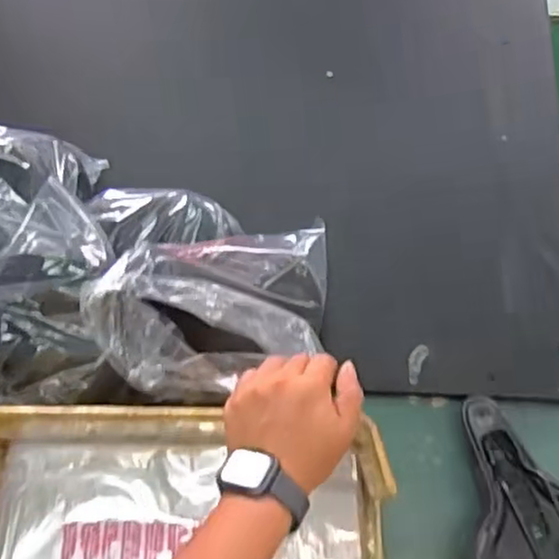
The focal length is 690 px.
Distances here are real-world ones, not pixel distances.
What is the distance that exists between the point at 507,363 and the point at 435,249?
0.523ft

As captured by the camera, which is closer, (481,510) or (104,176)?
(481,510)

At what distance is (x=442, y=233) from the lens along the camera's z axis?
33.36 inches

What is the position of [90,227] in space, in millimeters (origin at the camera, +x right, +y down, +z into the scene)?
(-201, -57, 732)

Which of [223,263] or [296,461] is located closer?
[296,461]

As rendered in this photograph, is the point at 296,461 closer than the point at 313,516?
Yes

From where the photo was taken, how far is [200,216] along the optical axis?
0.80 meters

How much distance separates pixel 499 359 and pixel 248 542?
435 millimetres

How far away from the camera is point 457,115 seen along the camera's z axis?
2.895 feet

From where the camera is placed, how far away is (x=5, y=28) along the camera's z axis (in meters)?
0.99

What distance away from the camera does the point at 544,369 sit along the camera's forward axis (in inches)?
32.12

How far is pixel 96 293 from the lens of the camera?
0.61 m

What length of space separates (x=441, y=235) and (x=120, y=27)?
1.805 feet

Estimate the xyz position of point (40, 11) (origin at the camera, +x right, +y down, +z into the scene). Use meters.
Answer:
(-0.352, -0.395, 0.991)

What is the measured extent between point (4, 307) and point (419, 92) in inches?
22.08

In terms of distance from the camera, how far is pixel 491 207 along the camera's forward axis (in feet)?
2.79

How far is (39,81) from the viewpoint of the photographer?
38.21 inches

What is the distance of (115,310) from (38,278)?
98 mm

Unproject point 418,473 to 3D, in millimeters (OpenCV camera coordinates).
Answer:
(160, 222, 802)

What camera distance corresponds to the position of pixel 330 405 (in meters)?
0.59

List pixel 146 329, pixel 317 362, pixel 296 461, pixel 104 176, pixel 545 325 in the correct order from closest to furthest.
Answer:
pixel 296 461
pixel 317 362
pixel 146 329
pixel 545 325
pixel 104 176

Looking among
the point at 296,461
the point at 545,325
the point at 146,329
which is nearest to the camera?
the point at 296,461

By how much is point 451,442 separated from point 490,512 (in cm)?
9.3
